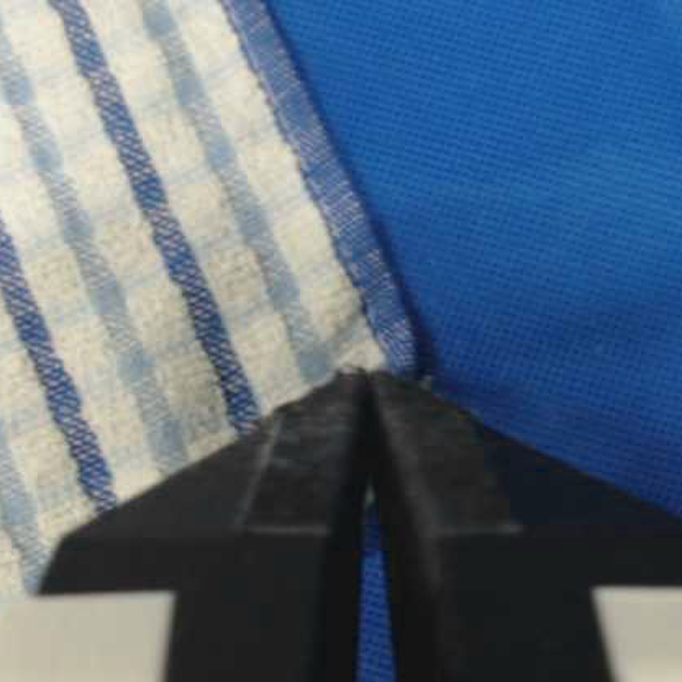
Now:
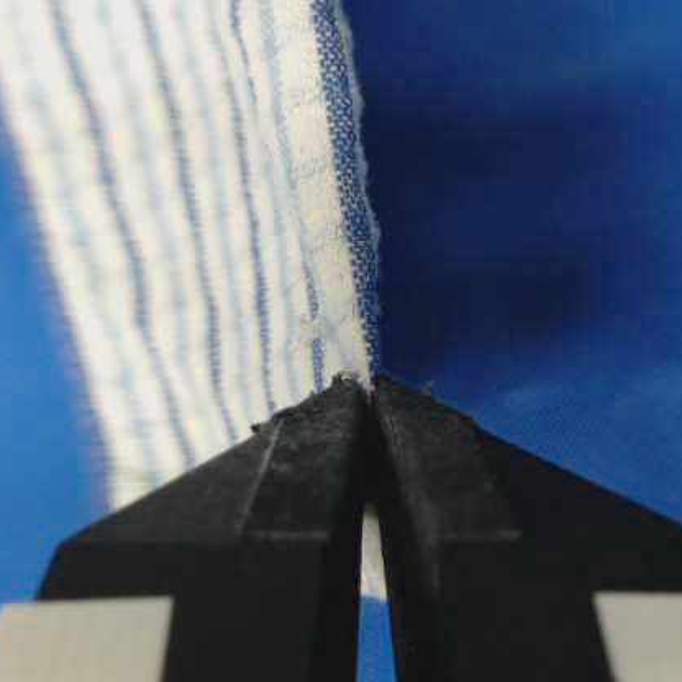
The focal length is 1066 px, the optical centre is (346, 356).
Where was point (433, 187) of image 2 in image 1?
out of view
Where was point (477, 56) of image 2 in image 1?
out of view
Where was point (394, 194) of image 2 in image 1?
out of view
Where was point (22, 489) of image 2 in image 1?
out of view
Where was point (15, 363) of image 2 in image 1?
out of view
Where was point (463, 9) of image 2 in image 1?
out of view
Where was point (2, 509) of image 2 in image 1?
out of view
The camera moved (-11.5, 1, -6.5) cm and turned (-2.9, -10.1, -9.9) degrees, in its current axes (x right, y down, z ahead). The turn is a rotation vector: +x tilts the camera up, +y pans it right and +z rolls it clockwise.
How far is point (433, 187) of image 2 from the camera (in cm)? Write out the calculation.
In image 1: out of view, so can't triangulate
Depth ~ 27.1 cm
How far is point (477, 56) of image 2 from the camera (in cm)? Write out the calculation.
In image 1: out of view, so can't triangulate
Depth ~ 26.7 cm
